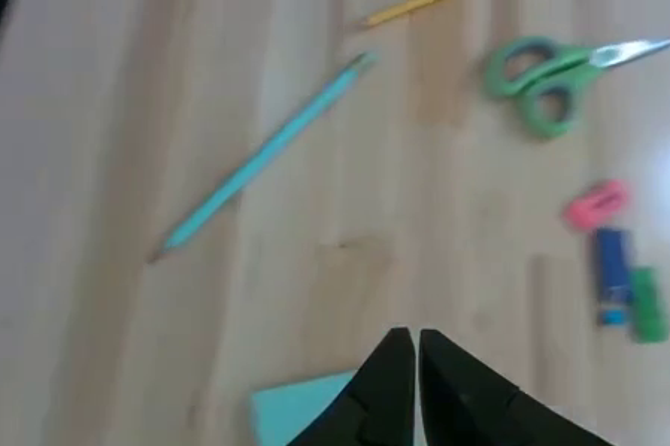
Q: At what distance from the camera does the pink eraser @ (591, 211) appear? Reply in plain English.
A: About 12.7 inches from the camera.
